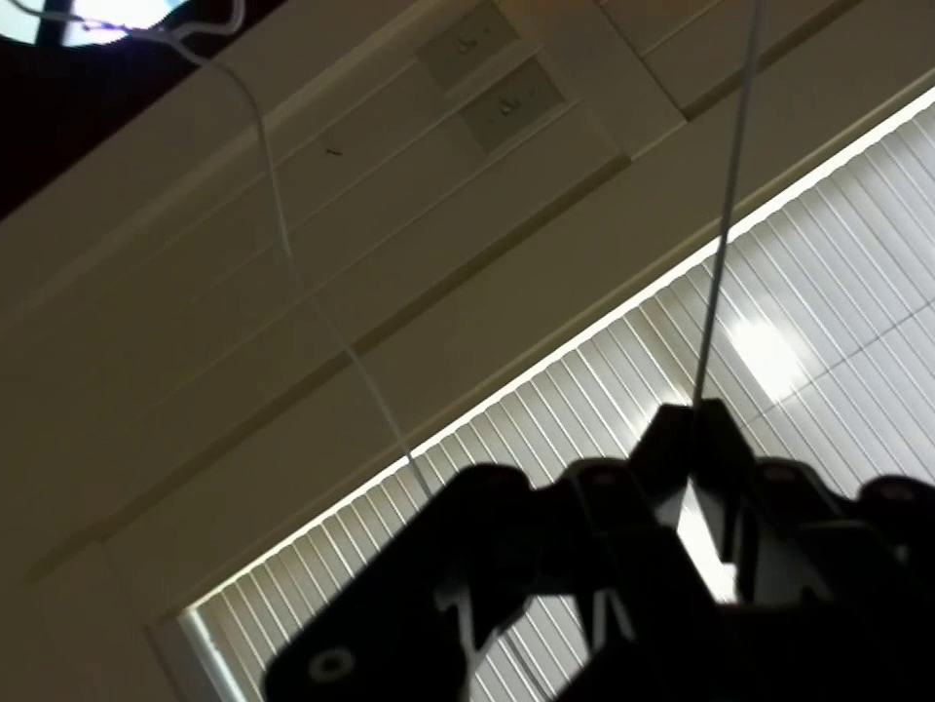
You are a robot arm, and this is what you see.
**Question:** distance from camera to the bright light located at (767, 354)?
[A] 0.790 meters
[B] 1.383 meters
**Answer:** A

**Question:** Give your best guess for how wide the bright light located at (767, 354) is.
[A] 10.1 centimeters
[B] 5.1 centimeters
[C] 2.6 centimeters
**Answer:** B

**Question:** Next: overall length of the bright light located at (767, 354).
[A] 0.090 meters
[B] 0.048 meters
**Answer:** A

